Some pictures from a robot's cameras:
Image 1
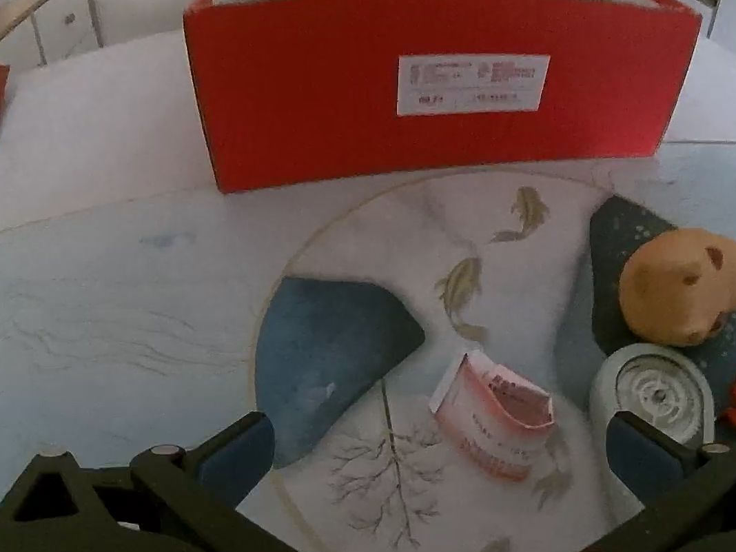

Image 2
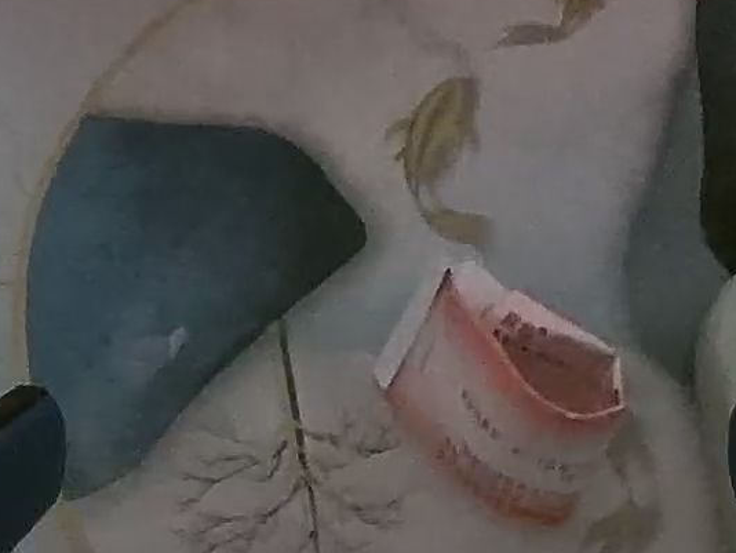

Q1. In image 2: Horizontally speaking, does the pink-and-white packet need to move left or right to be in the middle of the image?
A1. left

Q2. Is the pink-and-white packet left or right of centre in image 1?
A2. right

